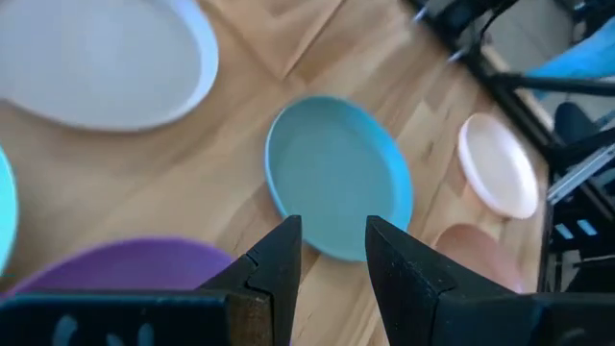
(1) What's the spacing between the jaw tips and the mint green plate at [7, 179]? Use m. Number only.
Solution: 0.206
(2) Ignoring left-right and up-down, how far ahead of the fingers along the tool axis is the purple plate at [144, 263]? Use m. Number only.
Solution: 0.082
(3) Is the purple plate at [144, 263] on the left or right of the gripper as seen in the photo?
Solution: left
